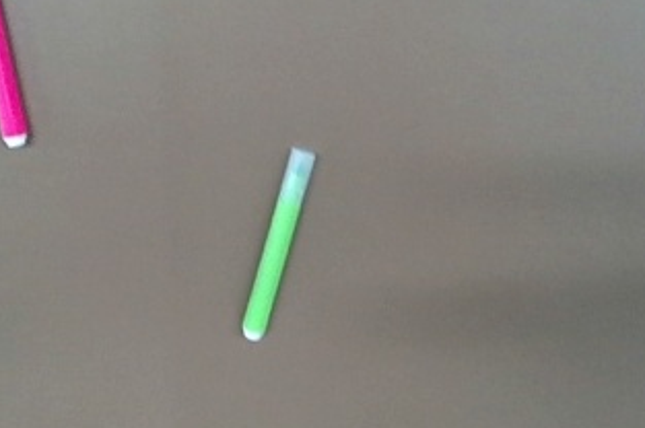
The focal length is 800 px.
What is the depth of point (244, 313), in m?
0.547
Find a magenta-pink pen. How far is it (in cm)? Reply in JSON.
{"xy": [15, 128], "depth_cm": 51.4}
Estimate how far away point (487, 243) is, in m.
0.529
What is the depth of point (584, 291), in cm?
53.4
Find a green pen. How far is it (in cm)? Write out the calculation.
Position in the image: (299, 159)
Edges: (250, 340), (304, 150)
Apparent size = √((304 - 250)² + (340 - 150)²) = 198 px
Real size ≈ 13.5 cm
Depth = focal length × real size / apparent size = 800 × 13.5 / 198 = 54.5 cm
